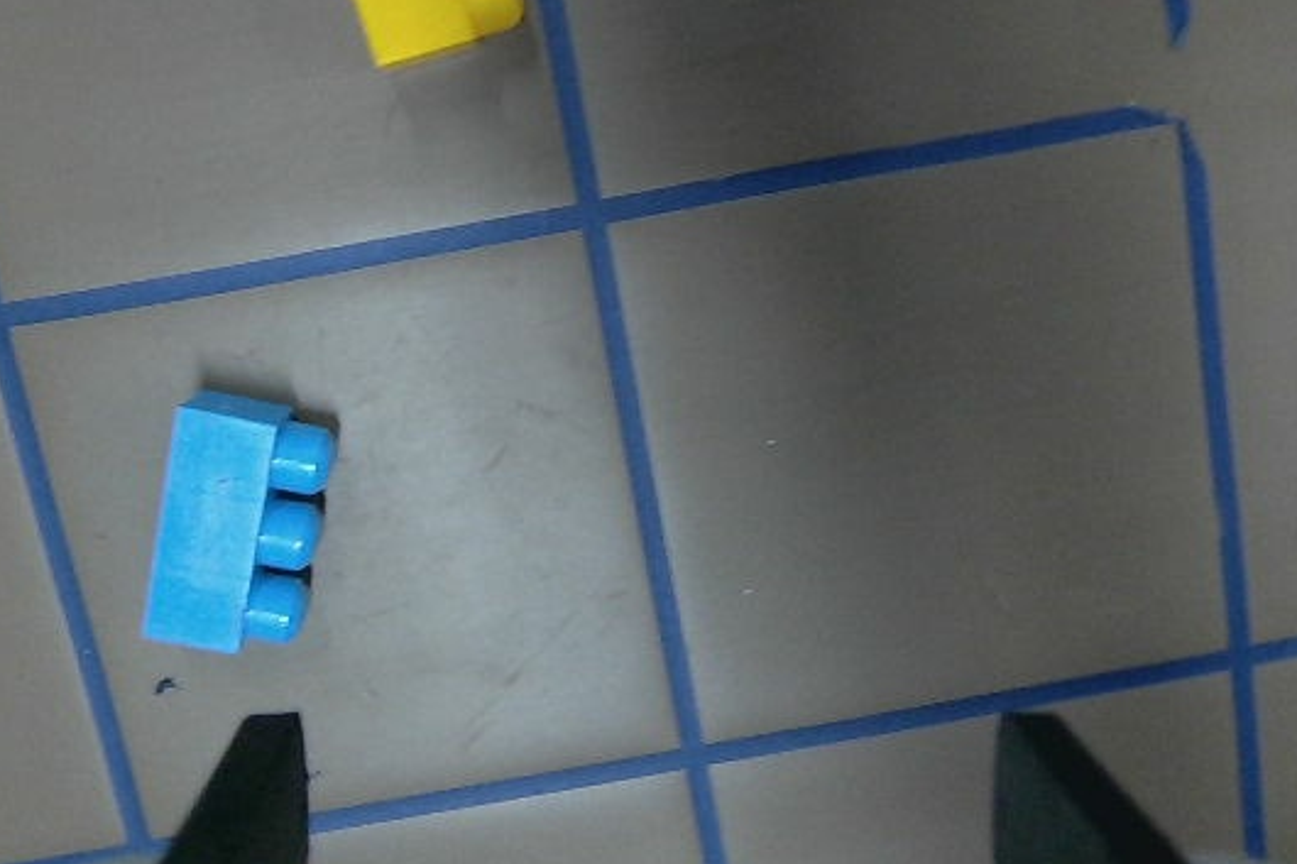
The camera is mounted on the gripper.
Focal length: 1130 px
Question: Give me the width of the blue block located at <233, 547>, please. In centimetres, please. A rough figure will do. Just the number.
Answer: 6

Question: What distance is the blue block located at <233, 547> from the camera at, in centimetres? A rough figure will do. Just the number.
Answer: 44

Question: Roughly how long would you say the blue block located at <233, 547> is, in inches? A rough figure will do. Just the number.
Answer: 4

